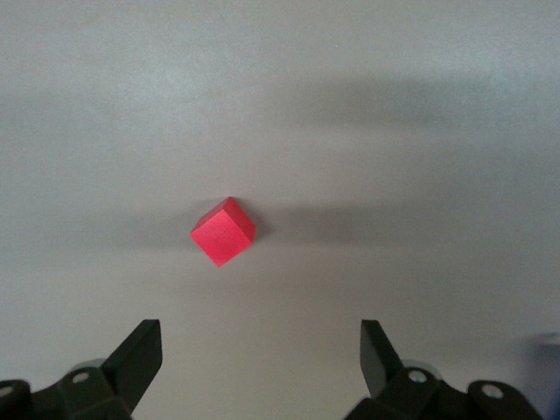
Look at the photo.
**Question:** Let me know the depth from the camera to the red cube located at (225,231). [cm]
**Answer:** 23.7 cm.

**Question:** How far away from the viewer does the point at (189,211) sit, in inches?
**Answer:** Estimated at 10.7 in.

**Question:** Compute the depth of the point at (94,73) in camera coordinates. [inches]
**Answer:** Somewhere near 9.6 in.

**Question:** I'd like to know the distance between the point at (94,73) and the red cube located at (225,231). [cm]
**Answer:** They're about 14.9 cm apart.

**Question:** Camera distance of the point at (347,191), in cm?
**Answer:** 26.4 cm, roughly.

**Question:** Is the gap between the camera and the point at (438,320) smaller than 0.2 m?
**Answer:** no

